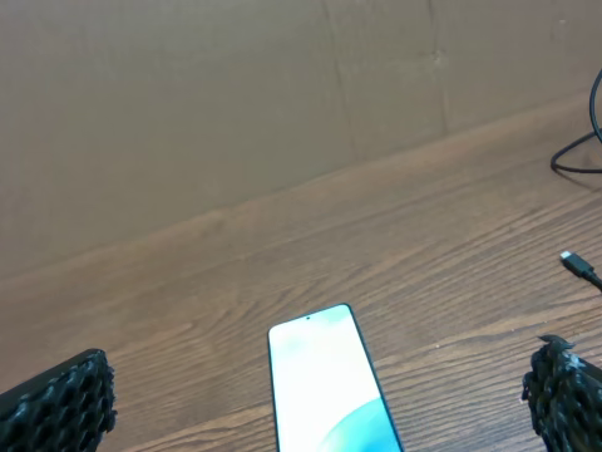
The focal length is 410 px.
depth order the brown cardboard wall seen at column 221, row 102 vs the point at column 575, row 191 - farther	the brown cardboard wall seen at column 221, row 102
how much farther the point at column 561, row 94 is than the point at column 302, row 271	21.0 cm
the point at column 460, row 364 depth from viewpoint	28.0 cm
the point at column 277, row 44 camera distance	53.9 cm
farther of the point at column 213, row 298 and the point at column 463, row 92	the point at column 463, row 92
